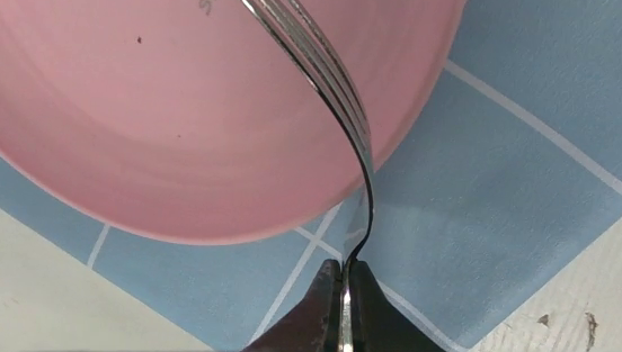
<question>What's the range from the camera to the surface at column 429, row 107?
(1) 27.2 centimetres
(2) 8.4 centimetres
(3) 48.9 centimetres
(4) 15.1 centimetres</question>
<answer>4</answer>
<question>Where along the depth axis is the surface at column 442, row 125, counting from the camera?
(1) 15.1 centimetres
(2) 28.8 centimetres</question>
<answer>1</answer>
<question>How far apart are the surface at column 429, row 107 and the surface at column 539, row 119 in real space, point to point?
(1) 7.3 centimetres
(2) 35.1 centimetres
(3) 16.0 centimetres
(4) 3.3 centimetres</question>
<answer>4</answer>
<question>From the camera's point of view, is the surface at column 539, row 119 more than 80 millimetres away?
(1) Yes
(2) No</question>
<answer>1</answer>
